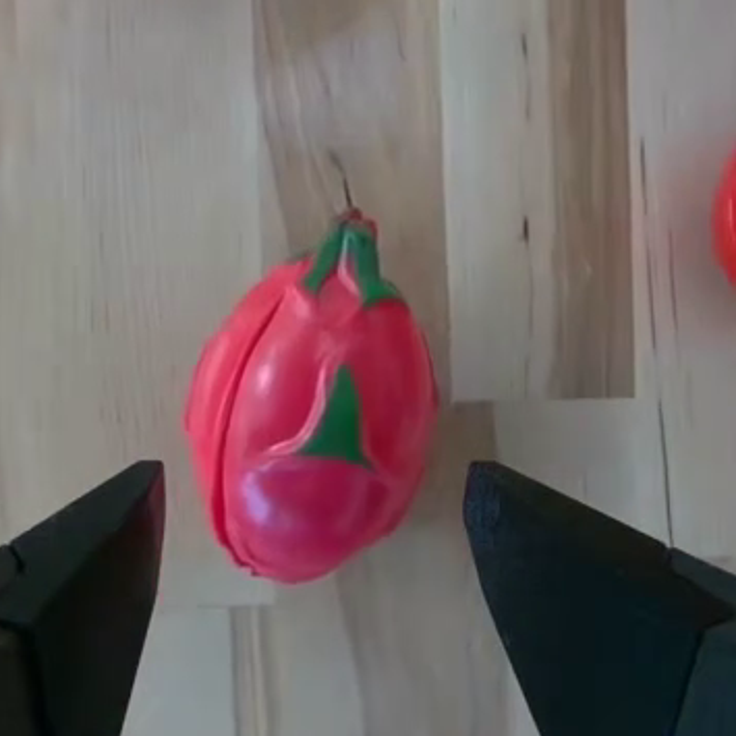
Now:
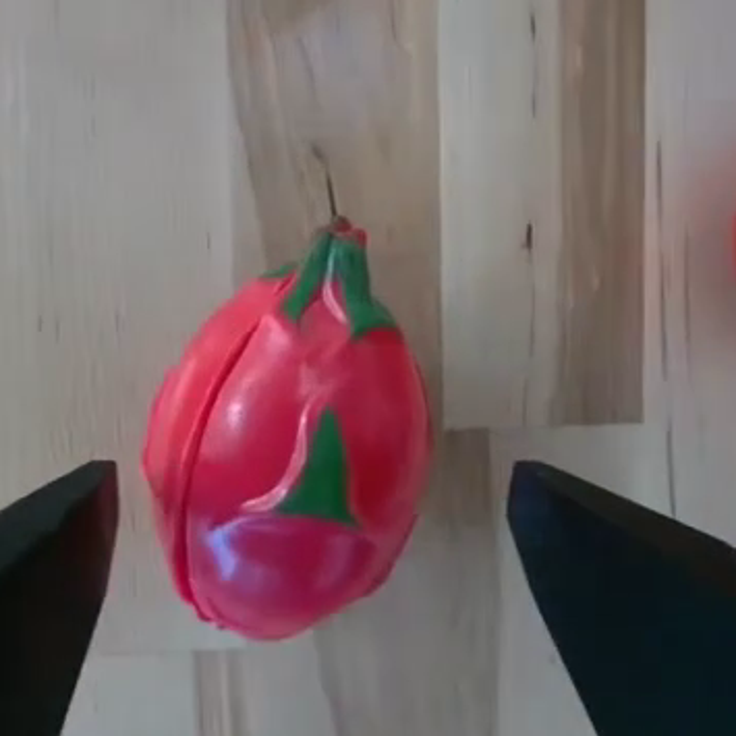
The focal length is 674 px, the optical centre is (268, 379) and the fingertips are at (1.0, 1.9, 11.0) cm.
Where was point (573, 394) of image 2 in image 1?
[569, 371]
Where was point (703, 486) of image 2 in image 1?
[695, 454]
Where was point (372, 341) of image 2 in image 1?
[381, 309]
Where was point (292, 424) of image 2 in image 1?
[312, 379]
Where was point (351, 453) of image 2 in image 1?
[364, 403]
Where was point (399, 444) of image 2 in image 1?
[407, 398]
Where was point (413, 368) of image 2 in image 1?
[418, 334]
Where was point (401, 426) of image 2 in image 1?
[408, 382]
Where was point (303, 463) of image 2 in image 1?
[323, 411]
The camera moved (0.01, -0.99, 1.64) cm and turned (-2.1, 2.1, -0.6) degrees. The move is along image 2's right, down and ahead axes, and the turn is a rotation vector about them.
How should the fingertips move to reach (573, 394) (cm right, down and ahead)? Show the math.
Match in image 1: (569, 371)
Lens distortion: small
Corrected for the turn = (569, 371) rotated by (2.1, -2.1, 0.6) degrees = (540, 350)
Disparity in y = 350 - 394 = -44 px
Pixels from centre = 350 - 379 = -29 px
Depth = (focal length * move down - pixels from centre * move ahead) / disparity = (674 * (-0.99) - (-29) * 1.64) / (-44) = (-667.26 - (-47.56)) / (-44) = -619.7 / (-44) = 14.1 cm
Right of the camera = (x - centre x) * depth / focal length = (573 - 268) * 14.1 / 674 = 6.4 cm
Down from the camera = (y - centre y) * depth / focal length = (394 - 379) * 14.1 / 674 = 0.3 cm
From the fingertips = (right, down, depth) - fingertips = (6.4, 0.3, 14.1) - (1.0, 1.9, 11.0) = (5.4, -1.6, 3.1) cm
Is that point where the fingertips would close? no
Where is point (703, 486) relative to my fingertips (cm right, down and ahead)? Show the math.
Match in image 1: (695, 454)
Lens distortion: small
Corrected for the turn = (695, 454) rotated by (2.1, -2.1, 0.6) degrees = (659, 432)
Disparity in y = 432 - 486 = -54 px
Pixels from centre = 432 - 379 = 53 px
Depth = (focal length * move down - pixels from centre * move ahead) / disparity = (674 * (-0.99) - 53 * 1.64) / (-54) = (-667.26 - 86.92) / (-54) = -754.18 / (-54) = 14.0 cm
Right of the camera: about 9.2 cm
Down from the camera: about 2.2 cm
From the fingertips = (right, down, depth) - fingertips = (9.2, 2.2, 14.0) - (1.0, 1.9, 11.0) = (8.2, 0.3, 3.0) cm
Is that point where the fingertips would close? no
